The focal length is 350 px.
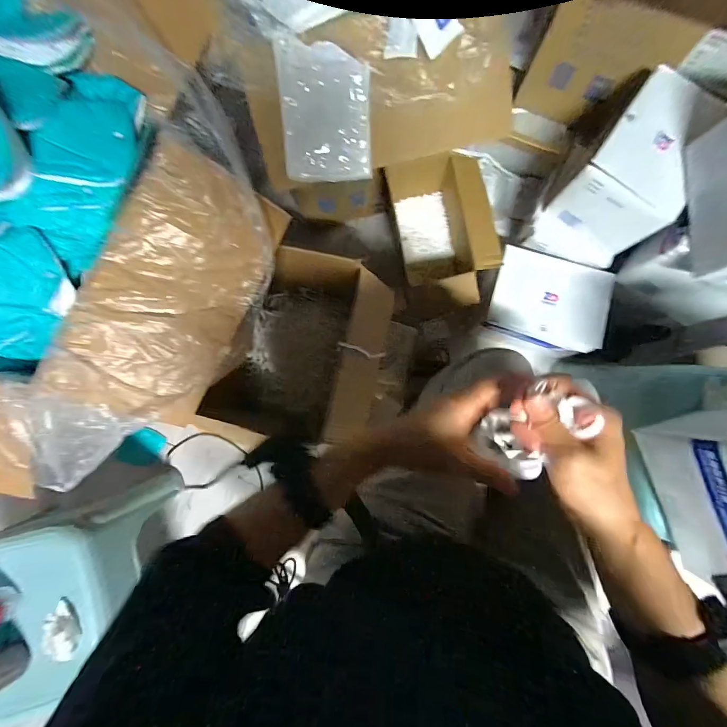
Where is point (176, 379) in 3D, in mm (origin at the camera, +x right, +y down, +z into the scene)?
(-279, 23, 522)

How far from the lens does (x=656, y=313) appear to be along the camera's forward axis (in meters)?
0.809

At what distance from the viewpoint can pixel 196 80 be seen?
49.2cm

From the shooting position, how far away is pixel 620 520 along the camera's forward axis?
0.847 feet

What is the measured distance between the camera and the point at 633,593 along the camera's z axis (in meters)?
0.267

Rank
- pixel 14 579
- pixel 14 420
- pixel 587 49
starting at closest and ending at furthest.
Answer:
pixel 14 420 → pixel 14 579 → pixel 587 49

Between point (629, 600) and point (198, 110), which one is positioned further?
point (198, 110)

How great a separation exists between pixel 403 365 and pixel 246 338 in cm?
43.3

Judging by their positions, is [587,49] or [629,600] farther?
[587,49]

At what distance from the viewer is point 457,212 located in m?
0.887

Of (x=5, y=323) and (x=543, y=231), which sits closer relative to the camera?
(x=5, y=323)

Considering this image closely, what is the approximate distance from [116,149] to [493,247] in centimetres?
70.1

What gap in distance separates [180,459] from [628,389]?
1.040 metres

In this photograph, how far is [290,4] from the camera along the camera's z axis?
0.485 m

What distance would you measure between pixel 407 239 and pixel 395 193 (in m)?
0.251

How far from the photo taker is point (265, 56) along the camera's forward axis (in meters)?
0.483

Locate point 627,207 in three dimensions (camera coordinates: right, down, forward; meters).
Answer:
(0.509, -0.300, 0.676)

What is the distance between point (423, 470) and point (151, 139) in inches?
22.87

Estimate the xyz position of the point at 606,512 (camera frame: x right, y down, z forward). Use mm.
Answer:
(181, 110, 260)

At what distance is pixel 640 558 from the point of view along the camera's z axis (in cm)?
26.1

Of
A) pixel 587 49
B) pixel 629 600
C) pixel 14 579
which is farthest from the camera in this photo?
pixel 587 49

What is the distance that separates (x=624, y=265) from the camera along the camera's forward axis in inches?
30.27

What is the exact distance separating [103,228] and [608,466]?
2.074 ft
